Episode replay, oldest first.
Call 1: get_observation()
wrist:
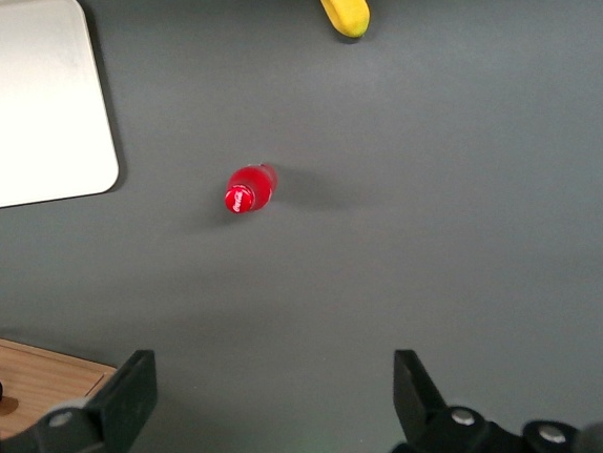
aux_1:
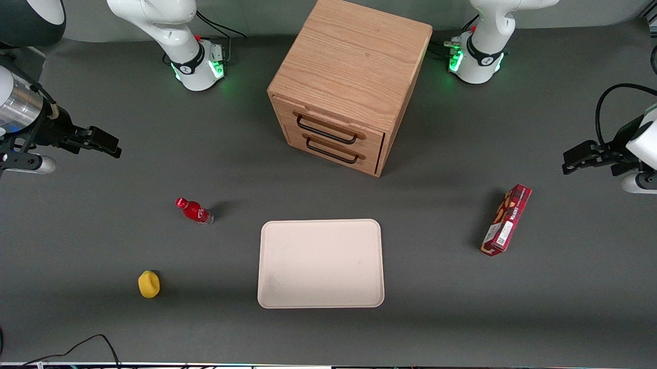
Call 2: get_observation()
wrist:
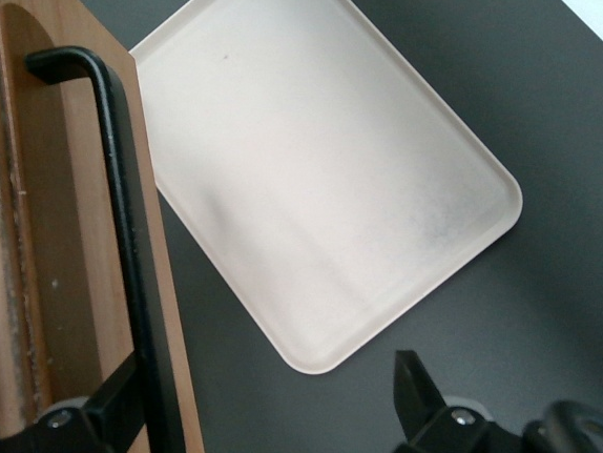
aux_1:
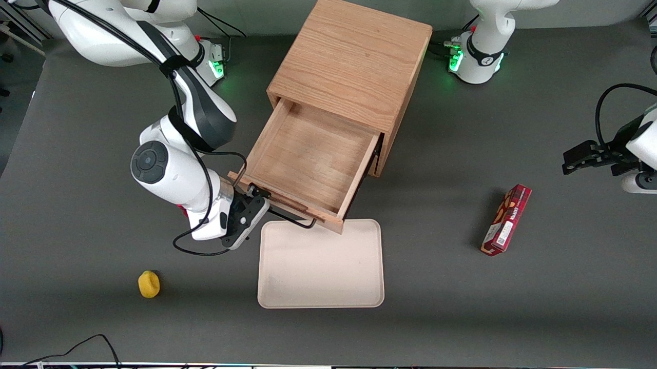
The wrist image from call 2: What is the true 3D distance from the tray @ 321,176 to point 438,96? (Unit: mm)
127 millimetres

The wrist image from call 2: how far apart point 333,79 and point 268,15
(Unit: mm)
94 millimetres

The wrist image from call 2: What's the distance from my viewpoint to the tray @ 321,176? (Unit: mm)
377 millimetres

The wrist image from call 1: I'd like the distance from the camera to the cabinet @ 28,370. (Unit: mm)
575 millimetres

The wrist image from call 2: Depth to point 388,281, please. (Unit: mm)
364 millimetres

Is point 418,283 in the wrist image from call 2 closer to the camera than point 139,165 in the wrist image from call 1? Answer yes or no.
yes

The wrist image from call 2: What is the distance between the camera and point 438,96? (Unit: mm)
363 millimetres

